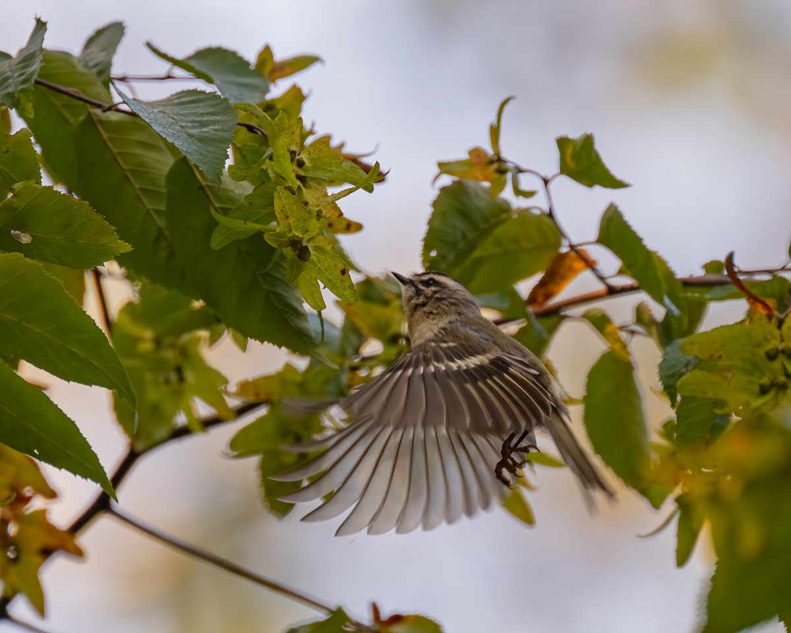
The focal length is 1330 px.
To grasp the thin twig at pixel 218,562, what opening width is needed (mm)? 2 millimetres
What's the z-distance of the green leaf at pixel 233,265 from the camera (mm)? 251 millimetres
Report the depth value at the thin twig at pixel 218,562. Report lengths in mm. 278 millimetres
